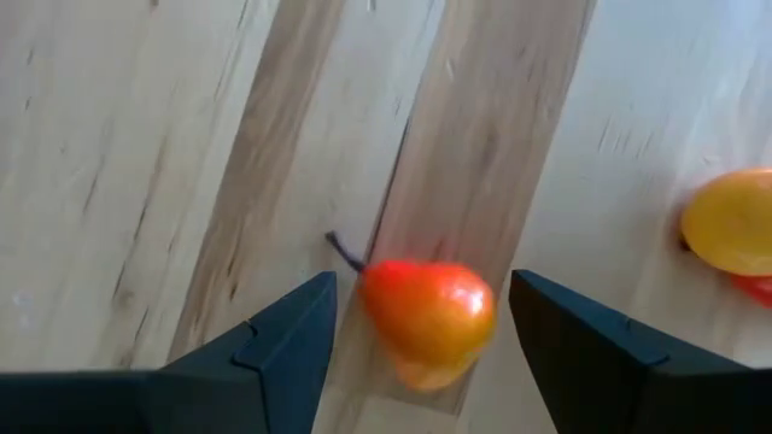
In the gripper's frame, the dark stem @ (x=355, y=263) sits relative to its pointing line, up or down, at 0.3 cm up.
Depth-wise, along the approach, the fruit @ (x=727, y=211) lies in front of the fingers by 0.6 cm.
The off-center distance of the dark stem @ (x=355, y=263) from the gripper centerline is 2.2 cm to the left.
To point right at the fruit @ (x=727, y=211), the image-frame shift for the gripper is up.
